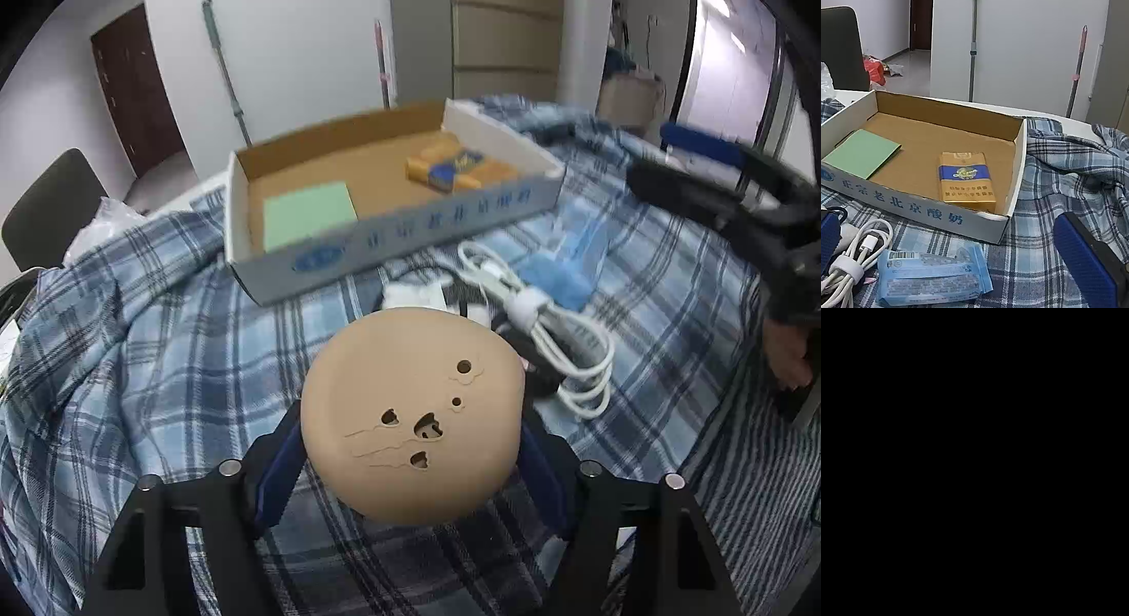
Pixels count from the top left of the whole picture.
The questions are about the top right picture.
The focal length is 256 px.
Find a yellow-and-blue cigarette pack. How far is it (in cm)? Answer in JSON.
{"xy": [966, 181], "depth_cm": 25.6}
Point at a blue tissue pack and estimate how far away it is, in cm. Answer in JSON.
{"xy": [933, 277], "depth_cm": 15.6}
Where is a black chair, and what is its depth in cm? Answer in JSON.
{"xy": [825, 49], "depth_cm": 98.2}
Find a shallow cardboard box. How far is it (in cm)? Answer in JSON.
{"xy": [904, 198], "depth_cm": 21.7}
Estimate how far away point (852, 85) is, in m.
1.153
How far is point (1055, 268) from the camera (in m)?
0.180
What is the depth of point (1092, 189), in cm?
28.1
